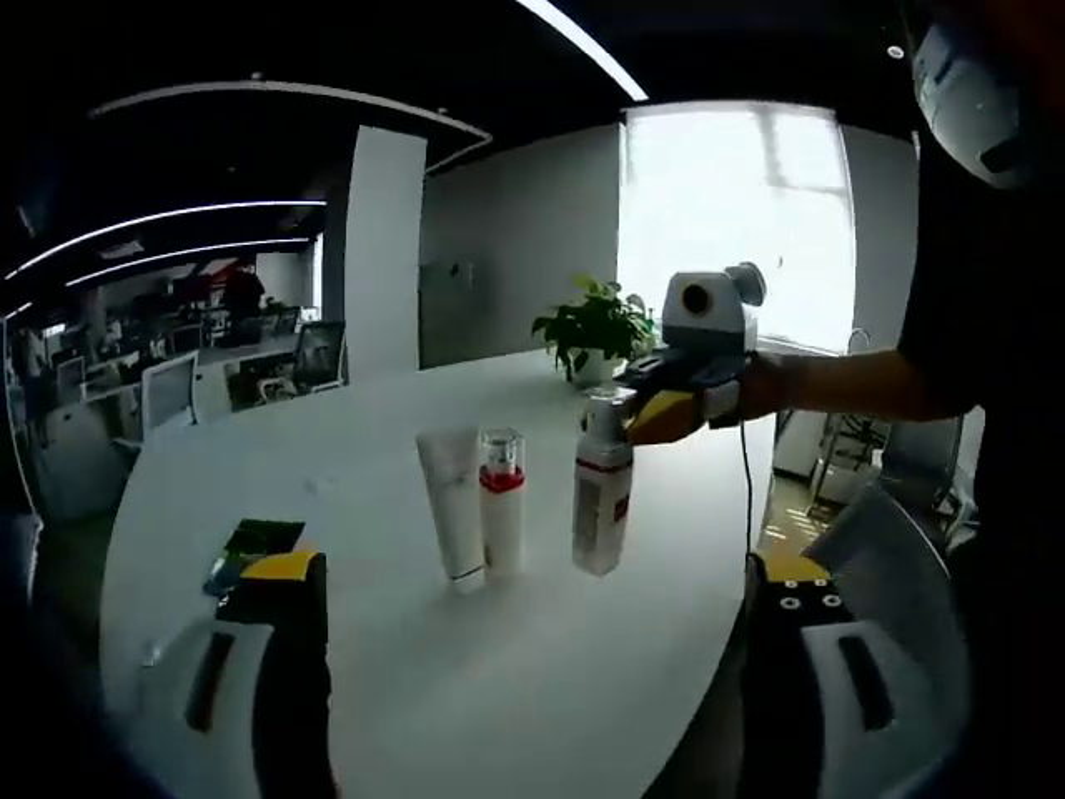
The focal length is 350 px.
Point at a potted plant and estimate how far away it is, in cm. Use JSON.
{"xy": [601, 332], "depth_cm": 104.6}
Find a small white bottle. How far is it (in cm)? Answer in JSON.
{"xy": [604, 450], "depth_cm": 19.0}
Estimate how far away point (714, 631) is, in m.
0.261
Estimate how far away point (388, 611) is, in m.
0.283
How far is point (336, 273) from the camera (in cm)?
245.9
